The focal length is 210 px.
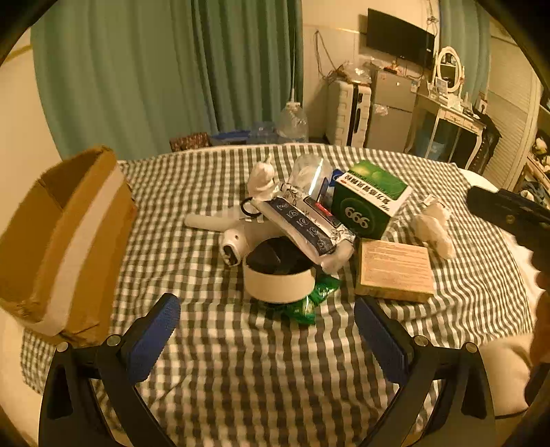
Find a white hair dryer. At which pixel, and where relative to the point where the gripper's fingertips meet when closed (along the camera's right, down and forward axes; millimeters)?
[237, 237], offset (-35, -32, 123)

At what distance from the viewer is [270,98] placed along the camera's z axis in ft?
5.22

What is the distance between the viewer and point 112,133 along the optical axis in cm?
63.7

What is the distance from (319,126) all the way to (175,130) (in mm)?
1237

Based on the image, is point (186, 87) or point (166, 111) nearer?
point (166, 111)

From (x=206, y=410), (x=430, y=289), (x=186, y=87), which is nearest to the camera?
(x=206, y=410)

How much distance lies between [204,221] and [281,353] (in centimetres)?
21.5

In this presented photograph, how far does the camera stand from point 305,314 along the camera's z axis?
0.656 feet

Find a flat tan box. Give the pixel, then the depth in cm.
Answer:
[395, 270], 21.3 cm

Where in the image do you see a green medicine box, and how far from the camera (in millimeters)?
[370,197], 215 millimeters

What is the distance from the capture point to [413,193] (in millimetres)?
341

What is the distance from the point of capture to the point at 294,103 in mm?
1239

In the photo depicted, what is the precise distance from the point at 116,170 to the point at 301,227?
28.6 centimetres

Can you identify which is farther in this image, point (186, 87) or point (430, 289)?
point (186, 87)

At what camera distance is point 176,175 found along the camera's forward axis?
1.311 feet

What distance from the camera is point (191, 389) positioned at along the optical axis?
0.16 metres

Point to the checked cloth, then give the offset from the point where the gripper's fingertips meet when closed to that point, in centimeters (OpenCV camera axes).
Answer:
[241,361], offset (-2.6, 9.4, 5.5)

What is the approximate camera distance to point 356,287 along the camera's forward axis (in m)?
0.22

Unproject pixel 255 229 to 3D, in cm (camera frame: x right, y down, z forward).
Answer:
(-1.3, -0.6, 25.8)

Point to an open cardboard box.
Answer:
[65, 240]

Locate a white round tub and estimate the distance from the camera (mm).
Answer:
(279, 280), 192 mm

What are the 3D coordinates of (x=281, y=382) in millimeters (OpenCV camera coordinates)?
(15, 144, 169)

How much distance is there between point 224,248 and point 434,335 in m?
0.29
